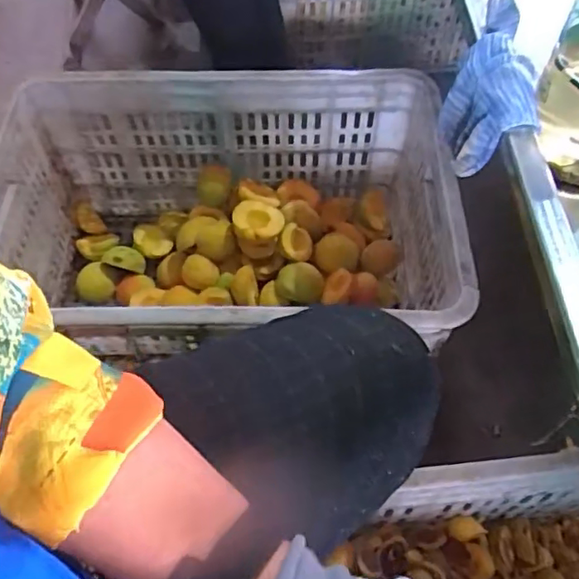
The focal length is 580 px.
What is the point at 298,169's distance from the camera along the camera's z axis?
83.4 centimetres

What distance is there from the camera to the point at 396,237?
82.1 centimetres

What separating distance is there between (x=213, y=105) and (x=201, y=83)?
1.27 inches

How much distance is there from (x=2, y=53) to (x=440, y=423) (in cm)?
116.6

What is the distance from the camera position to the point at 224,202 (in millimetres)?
840

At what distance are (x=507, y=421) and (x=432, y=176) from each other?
32.9cm

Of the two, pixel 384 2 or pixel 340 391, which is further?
pixel 384 2

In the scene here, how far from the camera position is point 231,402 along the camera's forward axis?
1.231 ft

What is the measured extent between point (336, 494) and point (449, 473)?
130 millimetres

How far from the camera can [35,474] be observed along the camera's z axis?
9.25 inches

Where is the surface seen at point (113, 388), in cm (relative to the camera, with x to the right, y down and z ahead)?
(-8.1, 4.5, 26.5)

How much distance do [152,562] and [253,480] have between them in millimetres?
147

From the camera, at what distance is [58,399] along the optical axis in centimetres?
24.6

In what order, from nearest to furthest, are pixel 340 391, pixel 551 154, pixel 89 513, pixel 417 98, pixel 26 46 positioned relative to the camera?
pixel 89 513 → pixel 340 391 → pixel 551 154 → pixel 417 98 → pixel 26 46

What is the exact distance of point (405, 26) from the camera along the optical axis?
3.363 ft

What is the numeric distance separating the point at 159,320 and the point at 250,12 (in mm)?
658

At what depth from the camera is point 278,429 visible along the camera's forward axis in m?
0.38

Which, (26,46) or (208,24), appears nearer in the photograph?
(208,24)

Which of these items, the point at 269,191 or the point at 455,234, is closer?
the point at 455,234

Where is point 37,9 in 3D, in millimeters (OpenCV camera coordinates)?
(-539, -600, 1219)

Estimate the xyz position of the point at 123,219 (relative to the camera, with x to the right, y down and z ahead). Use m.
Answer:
(-0.273, -0.114, 0.940)

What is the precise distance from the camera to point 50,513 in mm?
234

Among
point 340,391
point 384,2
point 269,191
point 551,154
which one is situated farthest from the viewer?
point 384,2
